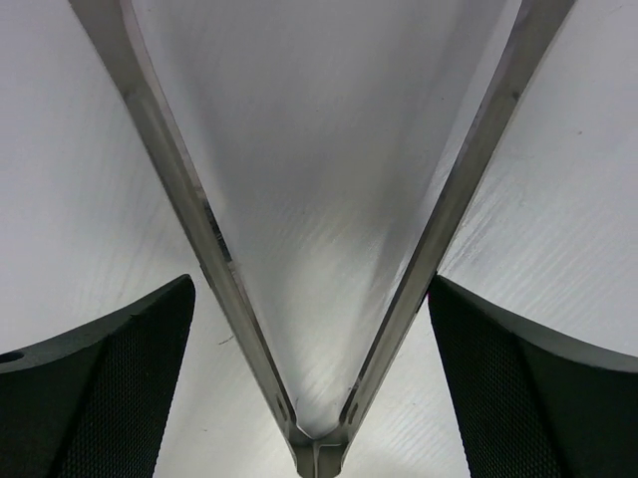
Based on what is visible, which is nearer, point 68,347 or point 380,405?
point 68,347

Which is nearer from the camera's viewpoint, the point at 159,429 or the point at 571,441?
the point at 571,441

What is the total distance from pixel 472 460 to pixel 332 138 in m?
0.11

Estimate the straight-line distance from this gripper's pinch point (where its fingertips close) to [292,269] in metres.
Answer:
0.01

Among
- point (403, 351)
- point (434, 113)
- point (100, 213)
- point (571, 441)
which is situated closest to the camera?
point (571, 441)

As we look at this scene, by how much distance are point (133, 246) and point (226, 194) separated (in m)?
0.05

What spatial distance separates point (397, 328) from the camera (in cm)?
17.1

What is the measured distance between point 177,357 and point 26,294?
0.294 ft

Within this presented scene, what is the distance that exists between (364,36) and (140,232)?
0.355 feet

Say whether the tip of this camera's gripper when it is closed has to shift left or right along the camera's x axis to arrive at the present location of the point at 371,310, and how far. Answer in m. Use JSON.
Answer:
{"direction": "right", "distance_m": 0.025}

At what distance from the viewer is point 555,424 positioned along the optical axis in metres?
0.07

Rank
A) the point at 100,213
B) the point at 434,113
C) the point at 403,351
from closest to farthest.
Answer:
the point at 434,113 → the point at 100,213 → the point at 403,351

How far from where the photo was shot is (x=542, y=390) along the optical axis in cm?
7.7

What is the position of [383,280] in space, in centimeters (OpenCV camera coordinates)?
(2.6, 1.6, 15.9)

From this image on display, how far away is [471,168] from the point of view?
0.14 m

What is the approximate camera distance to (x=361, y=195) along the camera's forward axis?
14.2 cm

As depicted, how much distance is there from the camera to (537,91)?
0.12 metres

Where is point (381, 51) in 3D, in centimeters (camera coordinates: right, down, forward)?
(1.9, -5.9, 12.0)

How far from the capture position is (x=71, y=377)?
0.07 meters

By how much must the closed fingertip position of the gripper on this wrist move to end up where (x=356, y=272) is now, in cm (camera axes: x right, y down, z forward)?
(1.8, -0.6, 0.9)

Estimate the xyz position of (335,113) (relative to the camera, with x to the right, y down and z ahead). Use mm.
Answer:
(5, -42, 129)

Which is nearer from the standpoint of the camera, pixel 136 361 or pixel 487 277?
pixel 136 361

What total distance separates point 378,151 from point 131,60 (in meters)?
0.09

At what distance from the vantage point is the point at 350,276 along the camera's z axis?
0.16 m

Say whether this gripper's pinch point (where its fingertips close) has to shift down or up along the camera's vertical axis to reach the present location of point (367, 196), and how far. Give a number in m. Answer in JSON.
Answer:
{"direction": "up", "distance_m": 0.034}

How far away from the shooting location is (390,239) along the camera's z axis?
150 millimetres
